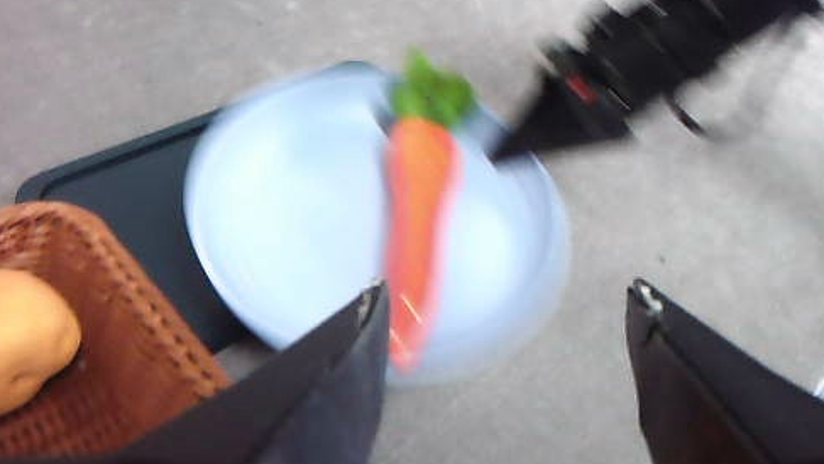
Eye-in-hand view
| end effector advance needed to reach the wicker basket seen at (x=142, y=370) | 18.4 cm |
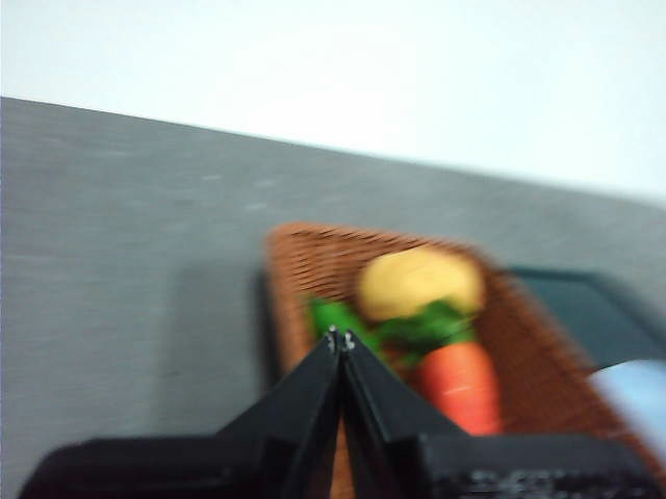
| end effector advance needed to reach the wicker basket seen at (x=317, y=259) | 23.6 cm |
